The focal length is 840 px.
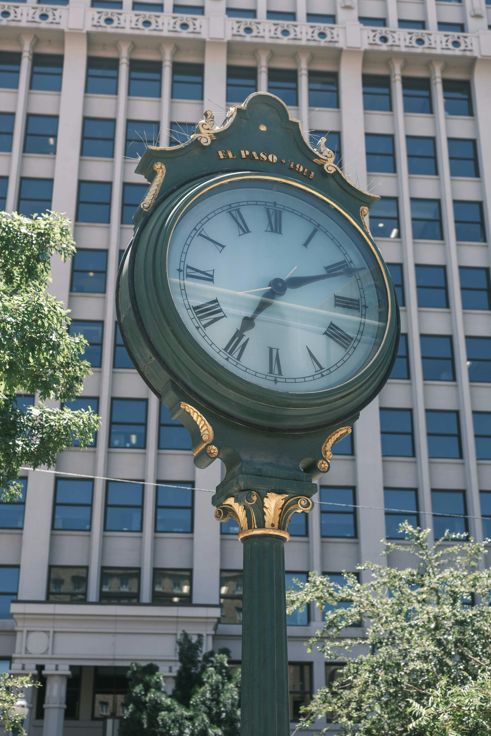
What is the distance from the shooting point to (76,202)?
30.8 meters

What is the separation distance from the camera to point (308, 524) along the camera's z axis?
28.2 m

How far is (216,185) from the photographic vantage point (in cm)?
466

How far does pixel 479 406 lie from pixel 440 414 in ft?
4.61

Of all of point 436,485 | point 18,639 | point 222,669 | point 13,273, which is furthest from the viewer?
point 436,485

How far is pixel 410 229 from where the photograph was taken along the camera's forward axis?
104 ft

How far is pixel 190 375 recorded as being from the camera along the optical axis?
162 inches

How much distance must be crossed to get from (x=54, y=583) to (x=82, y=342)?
16762 mm

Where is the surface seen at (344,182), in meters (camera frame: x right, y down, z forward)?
(0.60, -1.12, 5.11)

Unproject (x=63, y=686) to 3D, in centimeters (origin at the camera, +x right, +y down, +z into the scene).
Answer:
(-514, 902, 2378)

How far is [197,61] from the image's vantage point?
33.7 meters

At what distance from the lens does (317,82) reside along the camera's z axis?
34.2m

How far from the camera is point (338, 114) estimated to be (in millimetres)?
33453

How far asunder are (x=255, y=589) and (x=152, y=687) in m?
16.7

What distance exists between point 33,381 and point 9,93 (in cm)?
2559

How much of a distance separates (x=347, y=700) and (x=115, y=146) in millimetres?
23511

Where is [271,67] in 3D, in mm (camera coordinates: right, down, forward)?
(1067, -12101, 33953)

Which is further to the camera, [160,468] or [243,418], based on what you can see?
[160,468]

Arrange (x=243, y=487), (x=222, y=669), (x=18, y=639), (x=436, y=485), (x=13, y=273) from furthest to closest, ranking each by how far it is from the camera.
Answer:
(x=436, y=485)
(x=18, y=639)
(x=222, y=669)
(x=13, y=273)
(x=243, y=487)

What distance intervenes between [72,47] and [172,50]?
12.8 ft

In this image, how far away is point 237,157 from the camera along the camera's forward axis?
4.94 meters

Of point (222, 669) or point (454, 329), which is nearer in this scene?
point (222, 669)

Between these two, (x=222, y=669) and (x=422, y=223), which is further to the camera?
(x=422, y=223)
